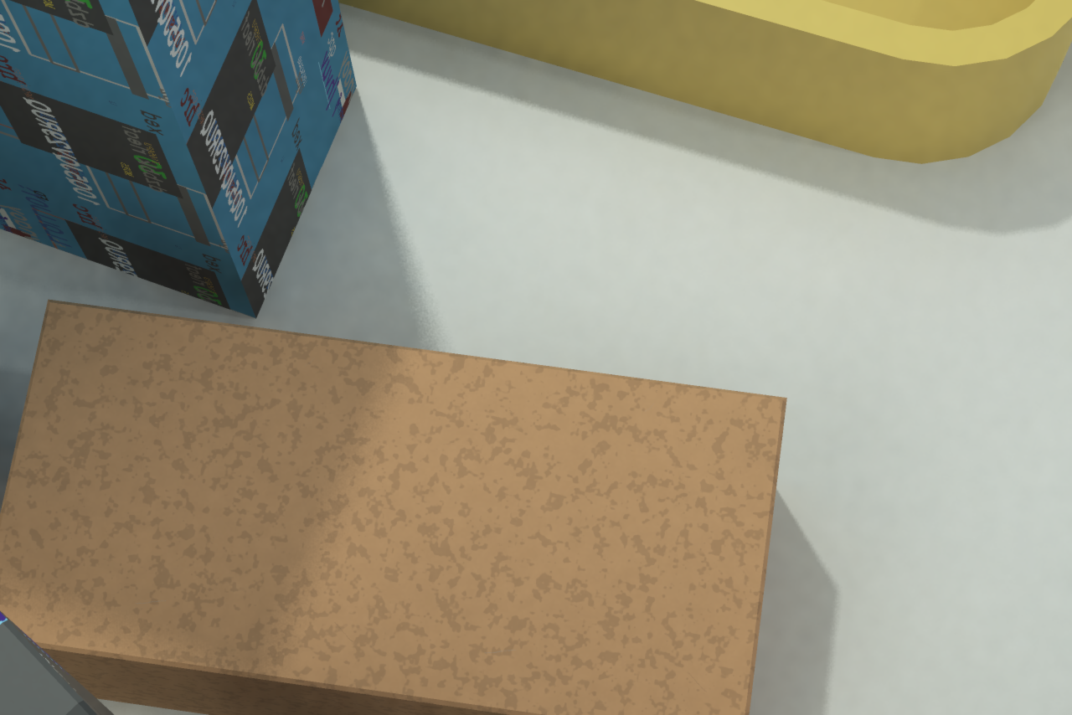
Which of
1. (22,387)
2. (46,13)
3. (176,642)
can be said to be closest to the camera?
(46,13)

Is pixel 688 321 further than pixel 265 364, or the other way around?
pixel 688 321

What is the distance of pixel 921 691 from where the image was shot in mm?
494

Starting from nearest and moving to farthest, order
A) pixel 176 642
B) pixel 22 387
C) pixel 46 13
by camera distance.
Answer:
pixel 46 13
pixel 176 642
pixel 22 387

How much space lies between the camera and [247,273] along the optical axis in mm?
502

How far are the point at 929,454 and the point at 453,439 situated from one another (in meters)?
0.11

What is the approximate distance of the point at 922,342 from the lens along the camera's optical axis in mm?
518

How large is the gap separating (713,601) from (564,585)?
0.092 feet

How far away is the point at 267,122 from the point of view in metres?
0.48

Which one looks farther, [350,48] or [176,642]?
[350,48]

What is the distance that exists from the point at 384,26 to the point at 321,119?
3.7 cm

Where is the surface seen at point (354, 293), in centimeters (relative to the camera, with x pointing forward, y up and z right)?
(52.4, 1.4, -4.0)

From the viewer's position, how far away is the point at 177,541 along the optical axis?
0.45 meters

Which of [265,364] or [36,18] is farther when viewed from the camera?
[265,364]

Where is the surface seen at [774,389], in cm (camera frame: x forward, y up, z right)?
(51.6, -0.7, 5.1)

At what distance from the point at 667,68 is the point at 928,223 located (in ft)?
0.22

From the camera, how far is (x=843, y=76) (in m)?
0.50

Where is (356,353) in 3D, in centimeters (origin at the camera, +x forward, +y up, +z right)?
(46.2, 0.1, -3.5)

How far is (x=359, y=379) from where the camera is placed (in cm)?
46.0

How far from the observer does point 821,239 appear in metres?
0.53

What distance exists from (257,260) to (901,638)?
15.7cm

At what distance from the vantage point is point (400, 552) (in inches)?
17.70

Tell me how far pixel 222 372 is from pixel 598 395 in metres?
0.07
